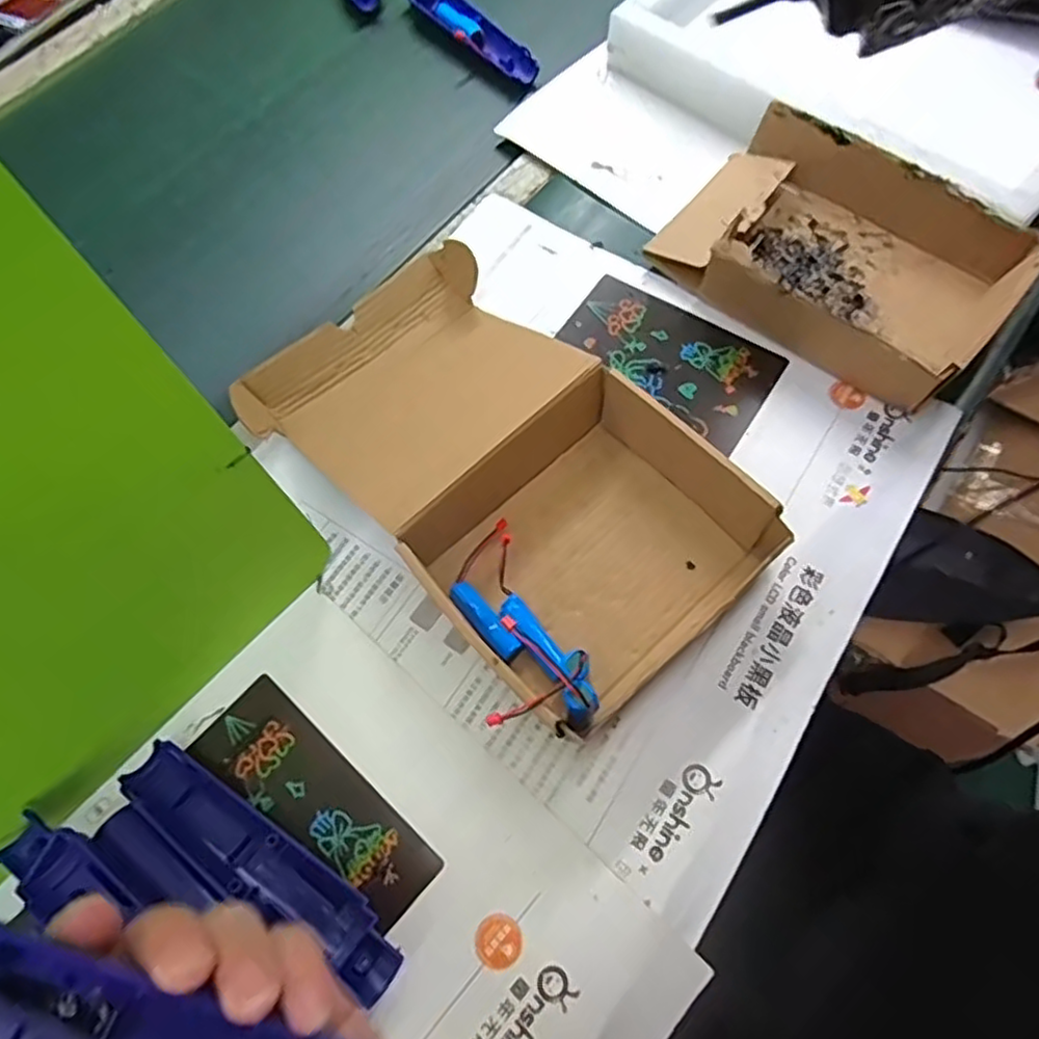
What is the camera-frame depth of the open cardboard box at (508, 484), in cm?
42.0
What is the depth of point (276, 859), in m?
0.335
